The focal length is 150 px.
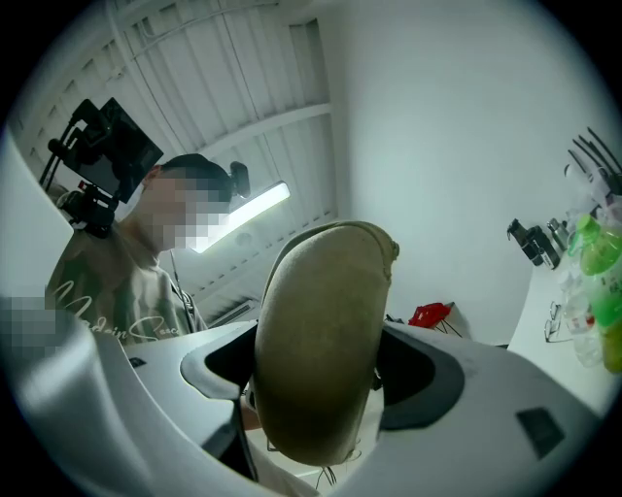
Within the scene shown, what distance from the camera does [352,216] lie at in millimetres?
2141

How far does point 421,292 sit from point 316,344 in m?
1.99

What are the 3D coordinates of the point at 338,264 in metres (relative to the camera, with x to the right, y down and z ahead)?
(0.013, 0.007, 0.077)

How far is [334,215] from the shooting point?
2.62 metres

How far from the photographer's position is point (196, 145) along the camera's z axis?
93.1cm

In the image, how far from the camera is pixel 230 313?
297.3 cm

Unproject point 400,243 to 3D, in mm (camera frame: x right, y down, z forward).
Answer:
(948, -95, 1459)

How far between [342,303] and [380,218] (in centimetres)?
172.3

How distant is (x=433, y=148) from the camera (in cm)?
63.9

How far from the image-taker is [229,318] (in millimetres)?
2944

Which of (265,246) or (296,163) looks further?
(265,246)

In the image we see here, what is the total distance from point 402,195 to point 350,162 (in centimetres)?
71.0

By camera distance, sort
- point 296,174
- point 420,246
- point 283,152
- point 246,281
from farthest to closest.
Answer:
point 246,281
point 296,174
point 283,152
point 420,246

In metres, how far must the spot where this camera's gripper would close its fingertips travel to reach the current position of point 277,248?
2.46

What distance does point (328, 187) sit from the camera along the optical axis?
2.15 m

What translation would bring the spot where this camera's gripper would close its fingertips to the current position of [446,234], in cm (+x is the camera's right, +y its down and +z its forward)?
(102.5, -18.7, 78.8)

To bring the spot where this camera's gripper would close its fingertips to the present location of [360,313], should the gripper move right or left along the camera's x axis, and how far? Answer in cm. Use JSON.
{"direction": "right", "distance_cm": 3.1}

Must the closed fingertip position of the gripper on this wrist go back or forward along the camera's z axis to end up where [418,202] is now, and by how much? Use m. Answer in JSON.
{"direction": "forward", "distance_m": 0.893}

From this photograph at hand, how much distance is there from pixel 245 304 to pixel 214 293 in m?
0.86

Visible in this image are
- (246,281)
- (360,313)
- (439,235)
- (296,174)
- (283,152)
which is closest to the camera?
(360,313)

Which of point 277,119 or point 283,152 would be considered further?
point 283,152

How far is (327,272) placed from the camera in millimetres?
76

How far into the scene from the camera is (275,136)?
1.26 meters

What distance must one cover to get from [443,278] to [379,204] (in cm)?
97.9

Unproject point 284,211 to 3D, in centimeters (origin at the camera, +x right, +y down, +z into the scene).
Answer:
(-43.3, -59.9, 208.5)

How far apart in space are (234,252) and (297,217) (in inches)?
45.23
